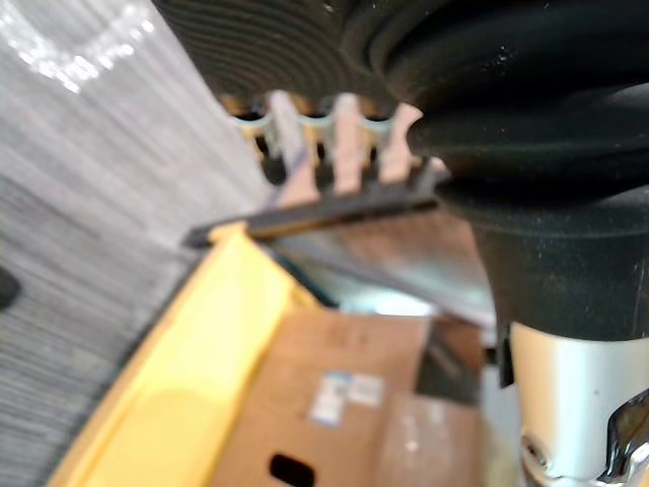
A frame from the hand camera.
<question>Is point (600, 262) further back in the scene than point (623, 436)? Answer in JSON.</question>
<answer>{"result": false}</answer>
<question>Need to know how much deeper point (30, 71) is than point (317, 80). Give it in millimetres. Roughly is fine. Answer in JSON.</question>
<answer>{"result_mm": 367}</answer>
<question>Checking: how far is point (550, 377) from my camera right now (millimetres)? Roughly is fine. Answer in JSON.</question>
<answer>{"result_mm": 89}</answer>
<question>Quick one: depth of point (600, 453) (millimetres)? Roughly is fine. Answer in JSON.</question>
<answer>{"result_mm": 97}</answer>
<question>How far from the camera would you say point (331, 344) is (millimetres)? Roughly is fine. Answer in JSON.</question>
<answer>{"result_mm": 433}</answer>
<question>how far away is point (317, 80) from point (550, 377)
Give it in millimetres. Roughly is fine. Answer in JSON.</question>
<answer>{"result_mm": 105}</answer>
